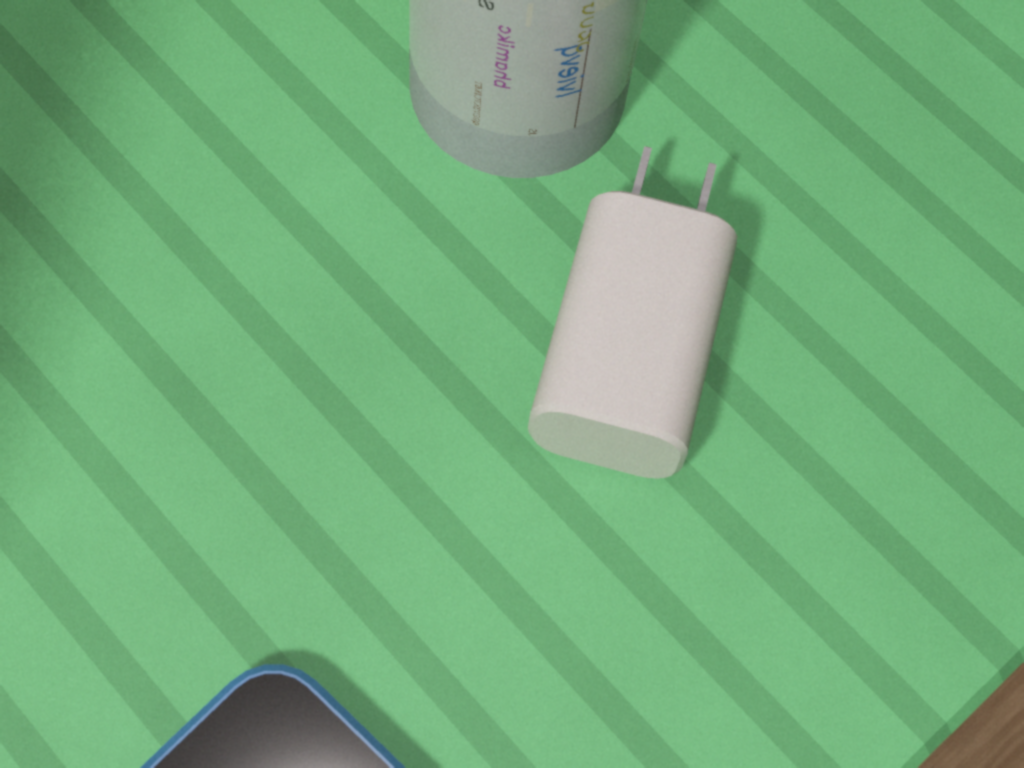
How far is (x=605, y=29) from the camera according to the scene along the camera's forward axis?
0.298m

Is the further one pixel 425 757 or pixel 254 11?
pixel 254 11

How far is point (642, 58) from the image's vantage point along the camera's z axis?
1.145 ft

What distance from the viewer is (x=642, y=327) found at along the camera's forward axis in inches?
11.77

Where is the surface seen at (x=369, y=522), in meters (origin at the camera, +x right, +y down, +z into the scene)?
(-0.025, 0.025, 0.303)

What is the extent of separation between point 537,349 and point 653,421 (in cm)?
3.6

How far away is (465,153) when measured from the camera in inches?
13.07

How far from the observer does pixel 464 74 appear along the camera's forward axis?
309 millimetres

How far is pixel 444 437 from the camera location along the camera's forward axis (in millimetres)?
311

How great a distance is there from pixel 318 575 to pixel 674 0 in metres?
0.145

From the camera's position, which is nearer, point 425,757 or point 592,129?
point 425,757

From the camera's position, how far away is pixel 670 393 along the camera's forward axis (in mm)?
294

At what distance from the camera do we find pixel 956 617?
30.2 cm

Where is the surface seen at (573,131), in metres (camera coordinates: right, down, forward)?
(0.012, -0.048, 0.324)

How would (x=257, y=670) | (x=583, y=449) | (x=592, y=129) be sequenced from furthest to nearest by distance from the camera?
1. (x=592, y=129)
2. (x=583, y=449)
3. (x=257, y=670)

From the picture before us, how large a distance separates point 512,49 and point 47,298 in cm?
9.9

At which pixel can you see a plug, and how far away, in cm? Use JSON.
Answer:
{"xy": [634, 332], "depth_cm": 29.9}

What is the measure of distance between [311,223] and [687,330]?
0.078m
